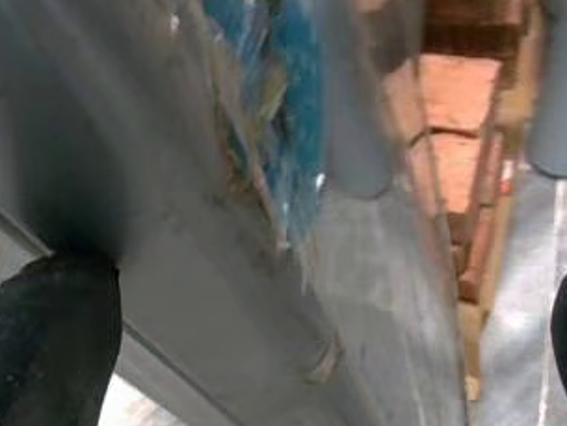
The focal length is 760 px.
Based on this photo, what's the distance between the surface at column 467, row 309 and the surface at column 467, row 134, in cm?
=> roughly 17.5 cm
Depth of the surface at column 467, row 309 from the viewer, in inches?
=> roughly 29.7 in
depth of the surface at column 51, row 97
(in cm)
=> roughly 7.7 cm
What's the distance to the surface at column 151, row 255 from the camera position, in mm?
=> roughly 99 mm
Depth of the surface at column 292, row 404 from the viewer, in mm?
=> roughly 164 mm
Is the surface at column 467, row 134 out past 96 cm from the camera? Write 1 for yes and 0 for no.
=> 0
